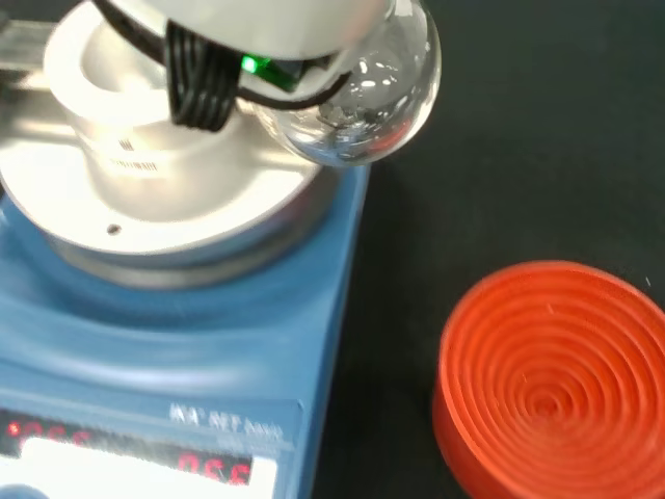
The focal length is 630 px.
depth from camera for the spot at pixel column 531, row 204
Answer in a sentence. From the viewpoint of this photo, the spot at pixel column 531, row 204 is 336 mm away.
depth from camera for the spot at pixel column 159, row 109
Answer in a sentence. From the viewpoint of this photo, the spot at pixel column 159, row 109 is 224 mm away.
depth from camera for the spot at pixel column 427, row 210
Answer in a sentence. From the viewpoint of this photo, the spot at pixel column 427, row 210 is 337 mm away.
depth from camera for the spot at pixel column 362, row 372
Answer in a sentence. From the viewpoint of this photo, the spot at pixel column 362, row 372 is 293 mm away.
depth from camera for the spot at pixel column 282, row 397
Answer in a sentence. From the viewpoint of this photo, the spot at pixel column 282, row 397 is 228 mm away.
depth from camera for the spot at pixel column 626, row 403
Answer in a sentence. From the viewpoint of this photo, the spot at pixel column 626, row 403 is 248 mm away.
